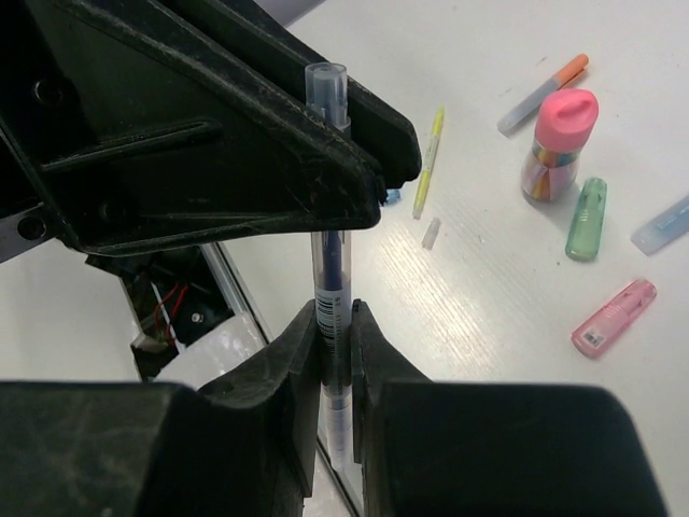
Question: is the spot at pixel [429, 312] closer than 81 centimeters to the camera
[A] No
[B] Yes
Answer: B

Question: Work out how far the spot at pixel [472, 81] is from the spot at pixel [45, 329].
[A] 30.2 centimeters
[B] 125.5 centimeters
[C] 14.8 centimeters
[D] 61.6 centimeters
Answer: D

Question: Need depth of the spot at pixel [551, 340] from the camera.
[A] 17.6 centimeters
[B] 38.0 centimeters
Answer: B

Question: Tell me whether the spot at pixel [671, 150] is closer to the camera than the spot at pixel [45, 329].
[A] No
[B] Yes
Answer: B

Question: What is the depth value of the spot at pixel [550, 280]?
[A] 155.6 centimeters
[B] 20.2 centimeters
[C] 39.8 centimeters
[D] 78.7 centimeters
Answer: C

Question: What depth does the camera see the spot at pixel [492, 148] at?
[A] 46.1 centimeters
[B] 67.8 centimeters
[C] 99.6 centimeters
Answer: A

